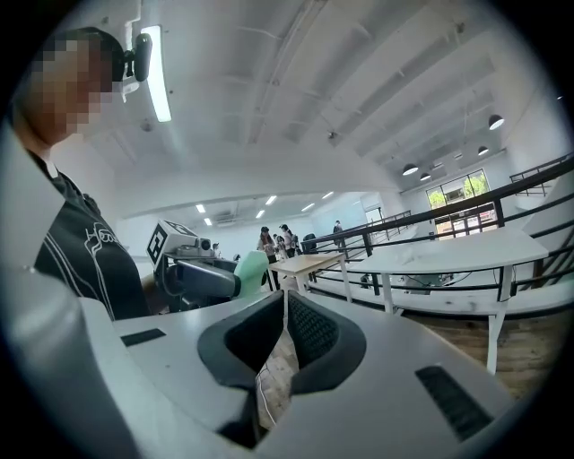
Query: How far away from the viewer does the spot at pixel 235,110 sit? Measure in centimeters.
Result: 208.4 centimeters
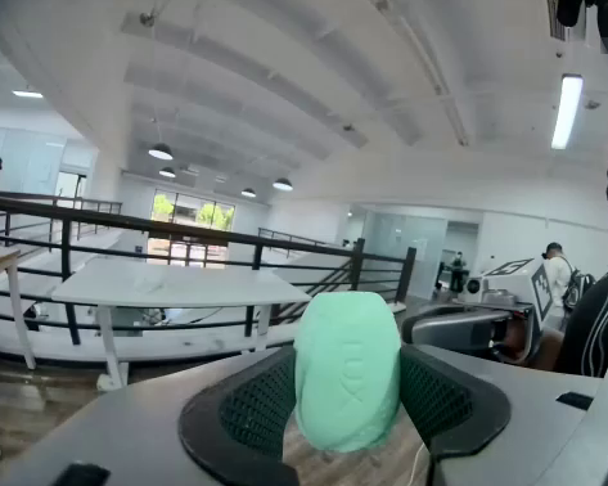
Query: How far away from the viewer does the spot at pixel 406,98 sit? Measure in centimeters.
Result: 269.6 centimeters
